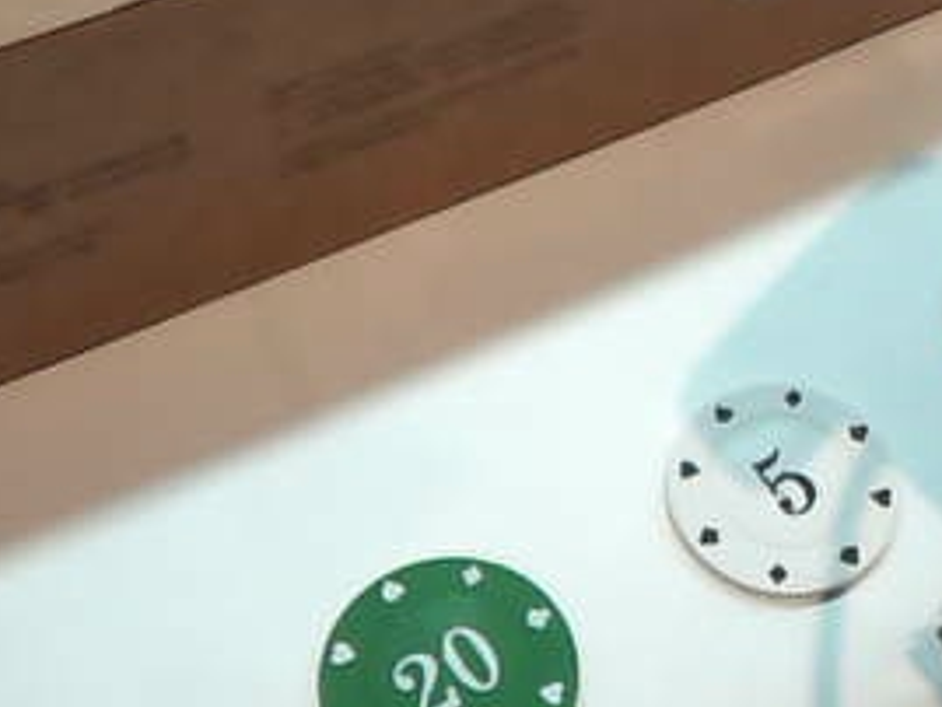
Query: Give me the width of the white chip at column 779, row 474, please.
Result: Maybe 3.8 cm.
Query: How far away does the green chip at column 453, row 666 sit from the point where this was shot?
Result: Around 23.8 cm.
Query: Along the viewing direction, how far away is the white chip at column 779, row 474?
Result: It's roughly 26.1 cm from the lens.
